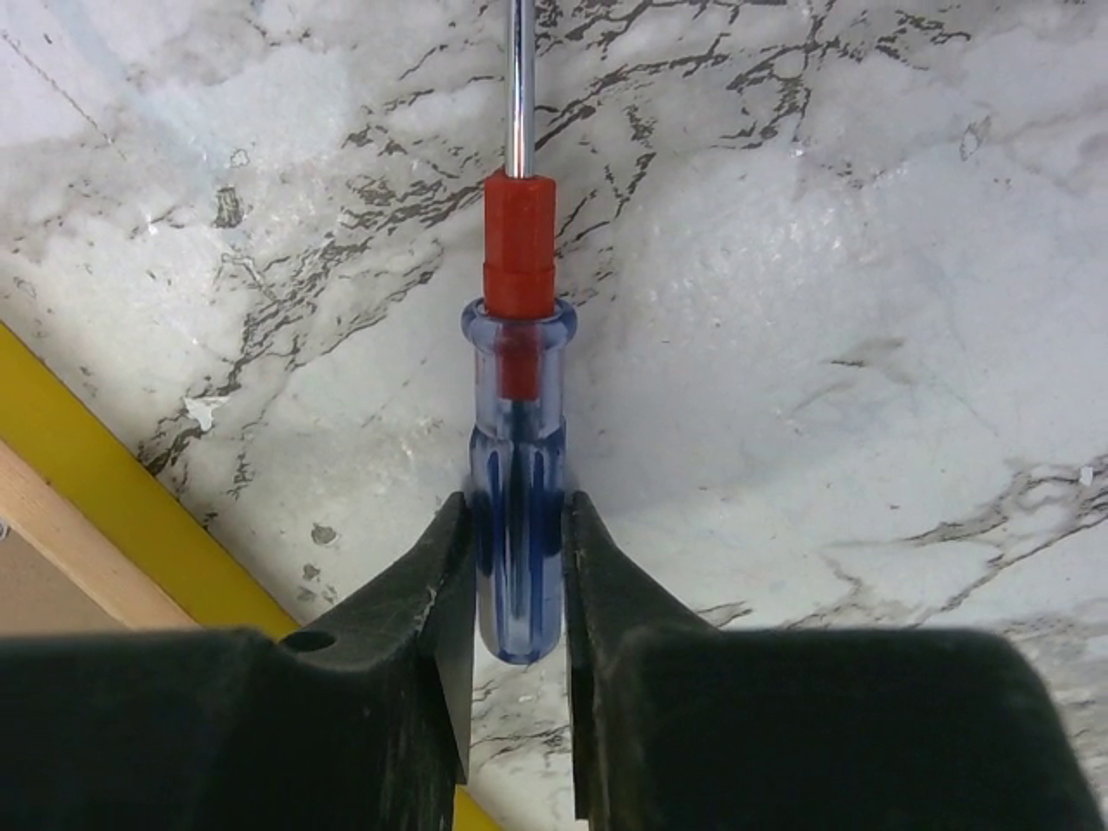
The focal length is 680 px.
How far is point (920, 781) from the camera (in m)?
0.03
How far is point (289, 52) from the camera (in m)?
0.11
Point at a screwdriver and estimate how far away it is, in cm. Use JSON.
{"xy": [516, 328], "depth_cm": 11.5}
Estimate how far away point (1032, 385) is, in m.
0.14
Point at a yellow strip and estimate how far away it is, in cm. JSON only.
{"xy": [47, 425], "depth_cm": 13.2}
